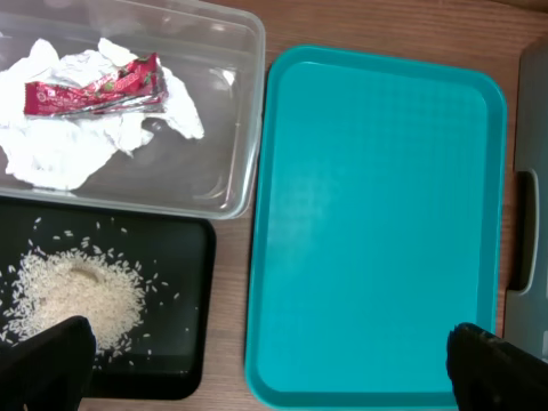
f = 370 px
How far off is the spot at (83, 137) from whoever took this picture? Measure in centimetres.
38.0 cm
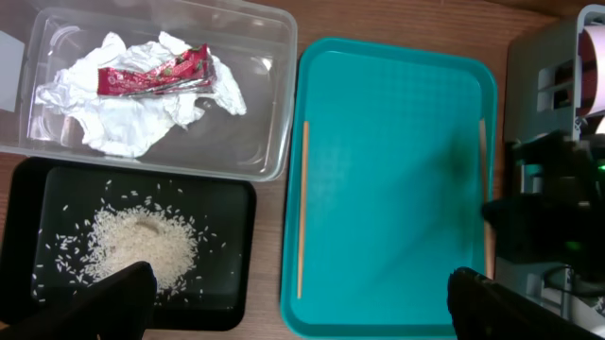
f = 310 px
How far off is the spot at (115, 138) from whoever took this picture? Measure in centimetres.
37.3 cm
